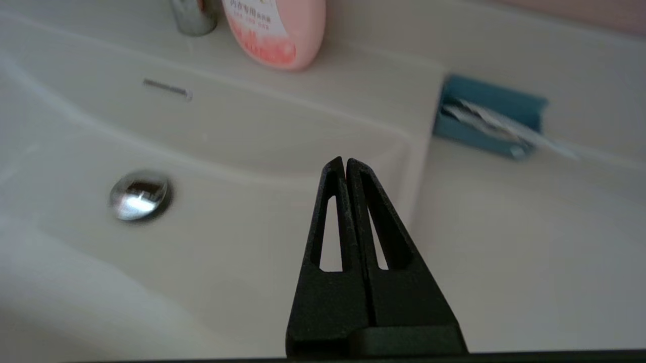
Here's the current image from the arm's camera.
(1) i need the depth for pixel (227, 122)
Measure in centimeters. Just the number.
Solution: 39.0
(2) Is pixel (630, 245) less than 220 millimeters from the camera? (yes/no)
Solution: no
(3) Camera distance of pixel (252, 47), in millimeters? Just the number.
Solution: 359
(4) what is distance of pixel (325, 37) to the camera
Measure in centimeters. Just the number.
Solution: 40.0
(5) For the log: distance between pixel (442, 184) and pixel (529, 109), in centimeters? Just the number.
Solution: 14.5
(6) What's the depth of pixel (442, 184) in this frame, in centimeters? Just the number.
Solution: 36.7
